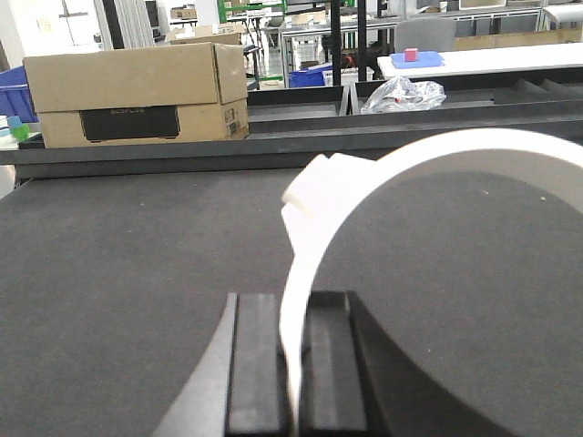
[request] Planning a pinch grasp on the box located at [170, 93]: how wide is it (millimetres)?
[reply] Maybe 211mm.
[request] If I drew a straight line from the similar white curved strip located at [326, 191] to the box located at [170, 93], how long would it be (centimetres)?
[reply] It's about 96.0cm.
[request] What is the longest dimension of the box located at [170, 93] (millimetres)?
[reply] Around 491mm, longest side.
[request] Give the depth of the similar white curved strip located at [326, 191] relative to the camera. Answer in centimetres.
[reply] 13.8cm or so.
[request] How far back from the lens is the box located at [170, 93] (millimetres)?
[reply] 1022mm, roughly.
